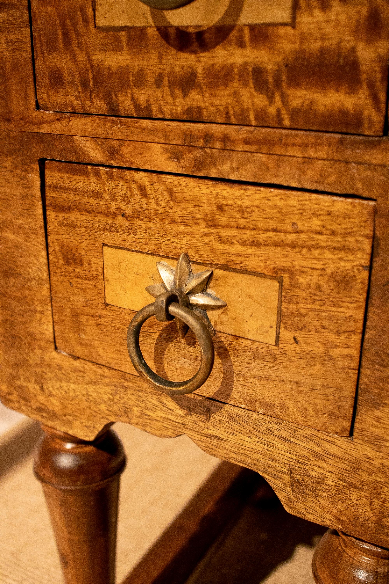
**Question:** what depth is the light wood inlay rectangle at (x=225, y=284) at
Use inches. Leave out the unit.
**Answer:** 22.6

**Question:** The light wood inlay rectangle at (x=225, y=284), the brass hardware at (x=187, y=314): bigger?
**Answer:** light wood inlay rectangle

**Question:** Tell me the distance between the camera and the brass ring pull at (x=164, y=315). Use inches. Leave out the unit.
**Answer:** 22.1

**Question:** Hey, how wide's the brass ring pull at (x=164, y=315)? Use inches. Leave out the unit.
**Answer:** 2.1

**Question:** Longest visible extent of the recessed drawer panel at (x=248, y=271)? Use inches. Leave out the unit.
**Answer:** 8.7

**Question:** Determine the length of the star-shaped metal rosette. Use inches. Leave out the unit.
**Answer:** 2.4

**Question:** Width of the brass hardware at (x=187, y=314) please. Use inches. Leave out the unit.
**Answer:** 2.1

